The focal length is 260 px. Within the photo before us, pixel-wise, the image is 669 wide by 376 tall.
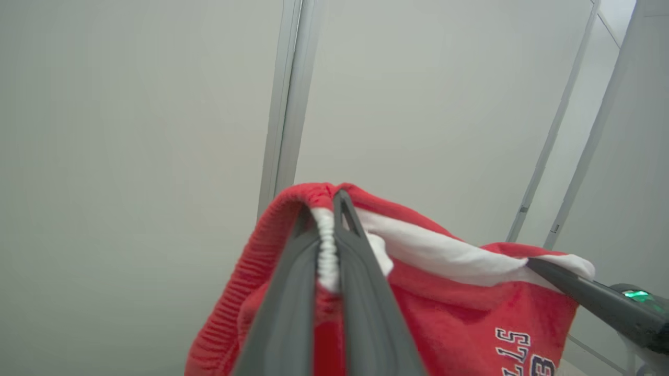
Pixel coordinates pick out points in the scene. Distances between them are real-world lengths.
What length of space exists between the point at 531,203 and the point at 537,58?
0.554 m

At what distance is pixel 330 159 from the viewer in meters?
0.539

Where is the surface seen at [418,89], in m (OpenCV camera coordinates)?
(0.194, -0.214, 0.588)

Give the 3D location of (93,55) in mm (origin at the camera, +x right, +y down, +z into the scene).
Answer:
(-318, -167, 317)

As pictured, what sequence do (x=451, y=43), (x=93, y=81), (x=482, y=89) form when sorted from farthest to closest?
(x=482, y=89) > (x=451, y=43) > (x=93, y=81)

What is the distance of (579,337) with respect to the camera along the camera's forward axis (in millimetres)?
909

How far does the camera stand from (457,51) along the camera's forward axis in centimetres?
60.4

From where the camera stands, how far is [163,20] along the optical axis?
343 mm

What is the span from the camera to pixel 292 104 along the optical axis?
18.40 inches

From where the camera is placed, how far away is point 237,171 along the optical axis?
0.456 m

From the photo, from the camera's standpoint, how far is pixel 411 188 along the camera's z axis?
0.686 m

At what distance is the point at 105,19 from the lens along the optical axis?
0.312m

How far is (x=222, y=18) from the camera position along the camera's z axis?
1.230 ft

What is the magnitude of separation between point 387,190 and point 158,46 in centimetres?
53.1

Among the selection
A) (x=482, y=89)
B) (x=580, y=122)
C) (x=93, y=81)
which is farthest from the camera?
(x=580, y=122)

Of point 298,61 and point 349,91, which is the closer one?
point 298,61

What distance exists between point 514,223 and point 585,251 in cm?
26.5

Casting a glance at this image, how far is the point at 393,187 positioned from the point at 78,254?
24.57 inches

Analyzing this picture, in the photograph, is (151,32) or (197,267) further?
(197,267)

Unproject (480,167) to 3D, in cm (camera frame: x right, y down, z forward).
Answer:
(46.4, -4.4, 80.8)

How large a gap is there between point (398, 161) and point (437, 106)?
0.171 meters

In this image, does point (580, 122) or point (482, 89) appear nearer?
point (482, 89)

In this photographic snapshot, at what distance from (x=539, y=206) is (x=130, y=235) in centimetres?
130.5
